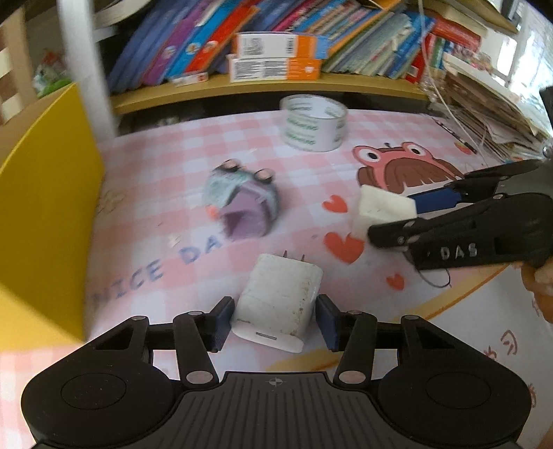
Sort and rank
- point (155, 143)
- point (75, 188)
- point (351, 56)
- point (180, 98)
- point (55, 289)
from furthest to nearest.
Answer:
point (351, 56) → point (180, 98) → point (155, 143) → point (75, 188) → point (55, 289)

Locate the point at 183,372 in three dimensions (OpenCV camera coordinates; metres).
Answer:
(-0.026, 0.041, 0.061)

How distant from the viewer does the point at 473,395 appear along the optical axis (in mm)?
40

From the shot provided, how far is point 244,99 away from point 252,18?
15.7 centimetres

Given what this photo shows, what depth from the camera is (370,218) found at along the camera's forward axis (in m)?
0.192

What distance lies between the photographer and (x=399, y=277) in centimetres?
18.9

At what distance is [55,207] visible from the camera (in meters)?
0.139

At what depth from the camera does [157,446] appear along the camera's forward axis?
3.3 cm

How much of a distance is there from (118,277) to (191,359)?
5.68 inches

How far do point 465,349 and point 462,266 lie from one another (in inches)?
2.28

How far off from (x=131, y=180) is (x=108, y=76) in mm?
243

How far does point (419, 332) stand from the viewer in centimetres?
7.8

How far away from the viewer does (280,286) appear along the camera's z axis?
0.140 meters

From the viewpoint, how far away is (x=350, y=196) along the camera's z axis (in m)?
0.248

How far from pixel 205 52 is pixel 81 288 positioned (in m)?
0.385

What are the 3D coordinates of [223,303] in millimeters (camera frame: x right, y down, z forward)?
(-27, 40, 128)

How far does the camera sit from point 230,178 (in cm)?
19.5

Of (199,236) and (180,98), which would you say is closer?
(199,236)

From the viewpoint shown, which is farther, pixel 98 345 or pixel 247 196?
pixel 247 196

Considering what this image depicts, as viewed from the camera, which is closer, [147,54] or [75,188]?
[75,188]

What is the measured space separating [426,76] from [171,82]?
0.553 m

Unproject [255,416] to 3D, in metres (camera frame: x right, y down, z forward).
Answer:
(-0.005, 0.042, 0.046)

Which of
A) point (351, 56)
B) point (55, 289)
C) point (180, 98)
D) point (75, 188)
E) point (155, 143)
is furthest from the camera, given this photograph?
point (351, 56)
